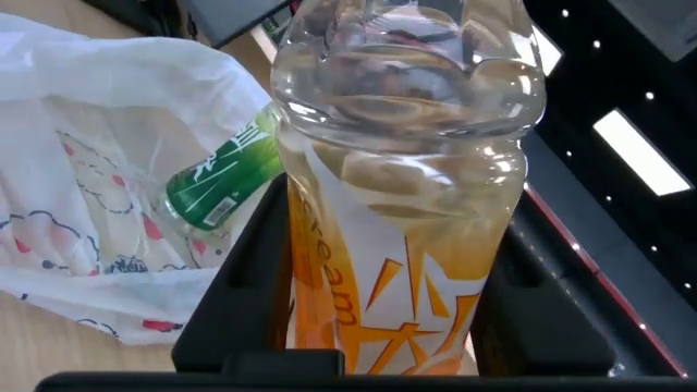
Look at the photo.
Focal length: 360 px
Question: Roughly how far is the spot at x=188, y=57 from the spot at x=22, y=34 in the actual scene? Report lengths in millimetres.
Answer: 147 mm.

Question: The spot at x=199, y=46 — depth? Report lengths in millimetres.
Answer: 381 mm.

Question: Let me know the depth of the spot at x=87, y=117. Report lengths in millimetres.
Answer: 340 mm.

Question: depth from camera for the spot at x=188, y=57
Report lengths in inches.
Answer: 15.0 in.

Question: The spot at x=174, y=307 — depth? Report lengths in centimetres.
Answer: 26.6 cm.

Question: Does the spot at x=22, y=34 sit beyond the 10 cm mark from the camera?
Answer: Yep.

